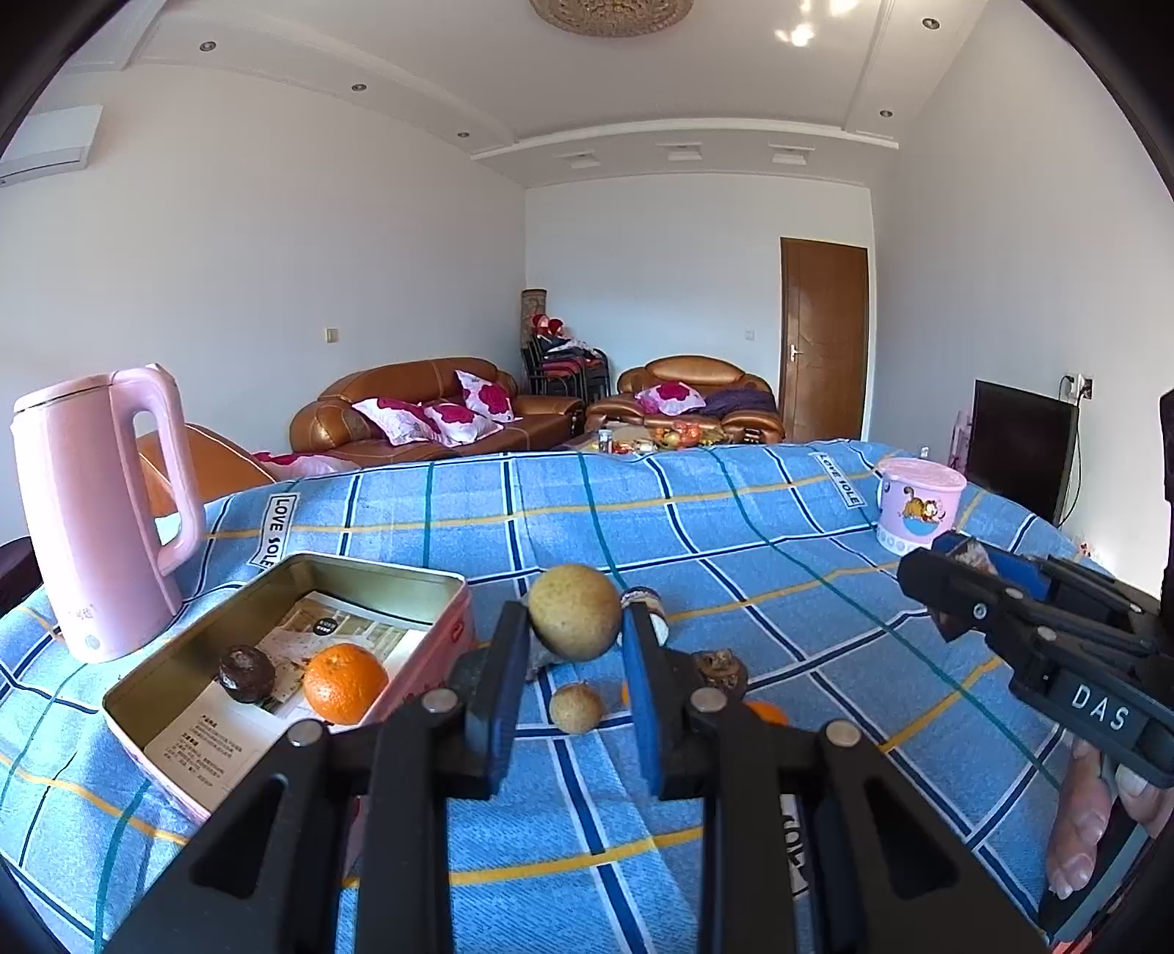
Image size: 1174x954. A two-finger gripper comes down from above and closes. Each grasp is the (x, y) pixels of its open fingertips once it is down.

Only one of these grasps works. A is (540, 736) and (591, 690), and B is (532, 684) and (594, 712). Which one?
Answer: A

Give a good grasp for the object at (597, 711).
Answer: [[528, 716], [626, 715]]

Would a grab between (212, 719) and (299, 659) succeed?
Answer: Yes

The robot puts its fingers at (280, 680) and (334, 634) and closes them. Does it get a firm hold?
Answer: No

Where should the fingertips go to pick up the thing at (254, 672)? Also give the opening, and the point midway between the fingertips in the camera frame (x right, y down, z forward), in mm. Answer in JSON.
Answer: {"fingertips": [[214, 704], [291, 666]], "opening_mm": 59, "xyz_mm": [-189, 108, 198]}

